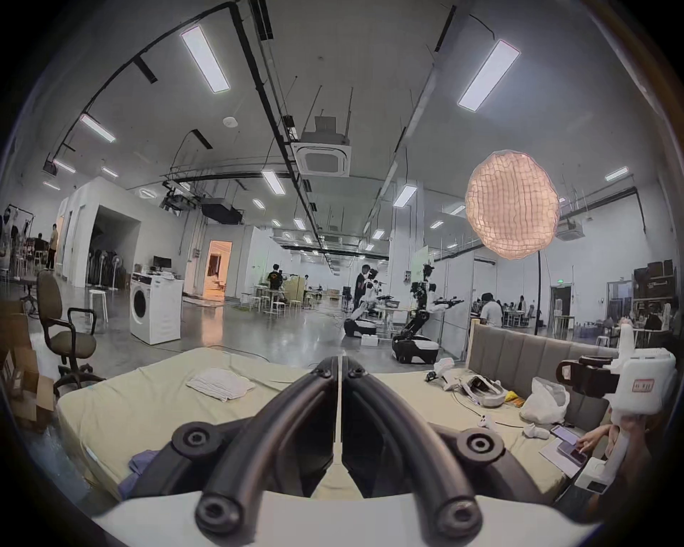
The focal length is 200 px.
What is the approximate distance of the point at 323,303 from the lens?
8.078m

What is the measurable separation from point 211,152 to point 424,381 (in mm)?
8415

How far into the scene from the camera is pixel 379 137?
474.6 centimetres

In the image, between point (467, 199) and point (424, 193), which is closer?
point (467, 199)

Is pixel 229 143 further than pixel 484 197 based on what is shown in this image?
Yes

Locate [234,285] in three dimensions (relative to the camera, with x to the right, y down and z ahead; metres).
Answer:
(-4.054, 0.401, 6.934)

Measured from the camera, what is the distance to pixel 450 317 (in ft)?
11.004

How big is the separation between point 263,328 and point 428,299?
330.4 cm

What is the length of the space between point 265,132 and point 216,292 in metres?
6.043

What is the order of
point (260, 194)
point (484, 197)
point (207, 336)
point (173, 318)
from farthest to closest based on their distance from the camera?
point (260, 194)
point (207, 336)
point (173, 318)
point (484, 197)

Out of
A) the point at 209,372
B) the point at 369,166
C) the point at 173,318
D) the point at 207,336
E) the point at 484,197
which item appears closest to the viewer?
the point at 209,372

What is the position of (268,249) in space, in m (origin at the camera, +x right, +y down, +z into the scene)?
(-3.022, -1.036, 7.858)

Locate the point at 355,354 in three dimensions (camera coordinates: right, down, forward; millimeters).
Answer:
(204, 1299, 3123)

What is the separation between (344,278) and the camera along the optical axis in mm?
8363

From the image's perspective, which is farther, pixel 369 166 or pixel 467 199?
pixel 369 166

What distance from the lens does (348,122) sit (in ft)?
13.920

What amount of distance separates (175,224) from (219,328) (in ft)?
18.725

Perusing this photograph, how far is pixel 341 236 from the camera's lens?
29.334ft

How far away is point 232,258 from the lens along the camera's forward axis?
276.60 inches

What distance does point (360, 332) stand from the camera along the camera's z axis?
412.4cm

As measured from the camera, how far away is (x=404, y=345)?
9.085ft

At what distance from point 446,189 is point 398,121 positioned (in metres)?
3.734

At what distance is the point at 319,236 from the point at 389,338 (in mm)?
5578
